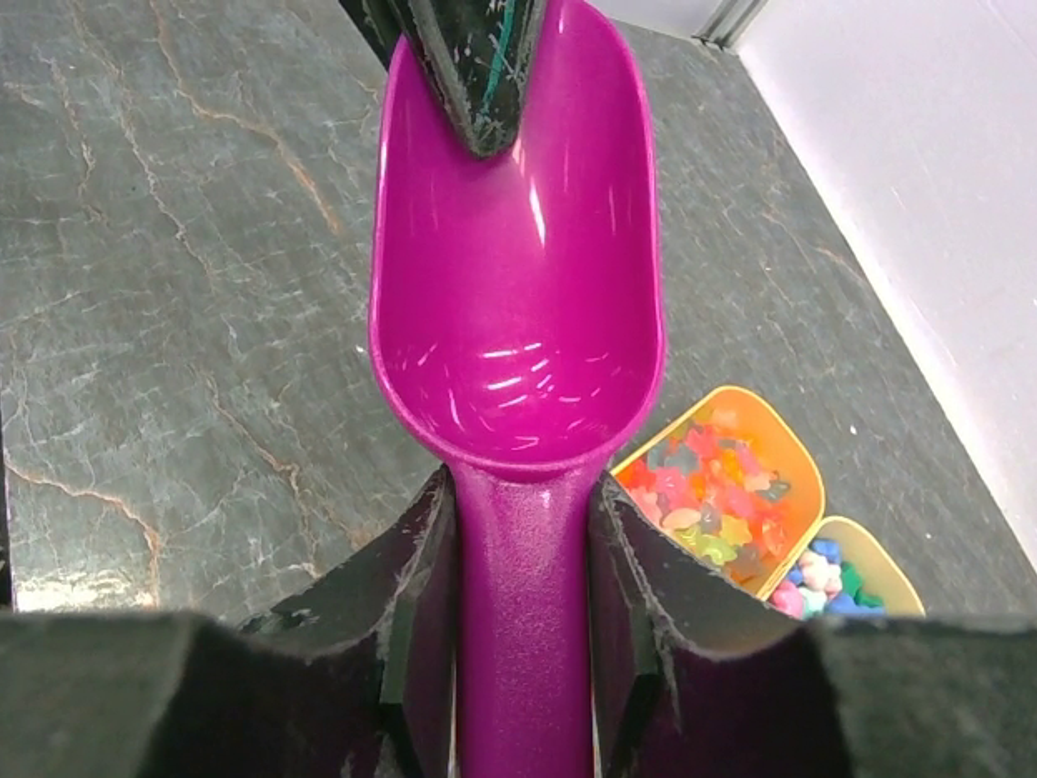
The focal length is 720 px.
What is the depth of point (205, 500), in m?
0.314
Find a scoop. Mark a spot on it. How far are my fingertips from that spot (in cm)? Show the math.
Where the fingertips would meet: at (524, 483), depth ≈ 15.0 cm
Scoop: at (513, 292), depth ≈ 15.9 cm
Forward = object depth − fingertip depth = 15.9 − 15.0 = 0.9 cm
Right of the fingertips ≈ -0.3 cm
Down from the fingertips ≈ -4.1 cm
Straight-line distance = √(forward² + right² + down²) = √(0.9² + (-0.3)² + (-4.1)²) = 4.2 cm
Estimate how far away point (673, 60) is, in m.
0.733
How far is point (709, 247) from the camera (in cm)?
60.0
